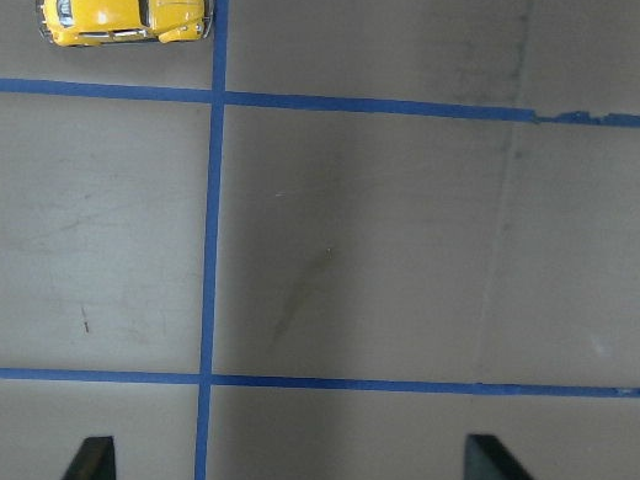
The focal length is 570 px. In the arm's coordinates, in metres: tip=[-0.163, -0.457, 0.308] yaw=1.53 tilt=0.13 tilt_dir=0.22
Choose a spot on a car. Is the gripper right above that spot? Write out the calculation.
Car: pixel (113, 8)
Spot straight below the gripper: (251, 224)
Error right in the image ~ -0.096 m
Error up in the image ~ 0.160 m
Image right, in the arm's axes = (cos(yaw), sin(yaw)) = (cos(1.53), sin(1.53)) = (0.041, 0.999)
Image up, in the arm's axes = (-sin(yaw), cos(yaw)) = (-0.999, 0.041)
Move = error right * image right + error up * image up = -0.096 * (0.041, 0.999) + 0.160 * (-0.999, 0.041) = (-0.164, -0.089) m
Target = tip + move = (-0.163, -0.457) + (-0.164, -0.089) = (-0.327, -0.546) m
Length of the move = sqrt((-0.164)**2 + (-0.089)**2) = 0.187 m
Lined up (within 0.02 m)? 0.187 >= 0.02, so no
